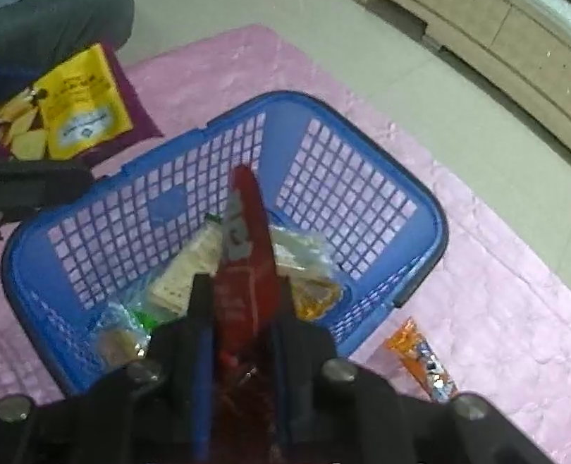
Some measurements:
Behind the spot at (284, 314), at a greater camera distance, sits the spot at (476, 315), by 0.285 m.
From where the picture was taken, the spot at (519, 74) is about 1.287 m away.
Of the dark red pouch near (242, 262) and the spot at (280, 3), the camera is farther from the spot at (280, 3).
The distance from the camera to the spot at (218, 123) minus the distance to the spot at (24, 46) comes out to -0.254 m.
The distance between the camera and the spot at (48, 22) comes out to 0.545 m.
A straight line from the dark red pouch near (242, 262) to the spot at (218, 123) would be 0.201 m long.
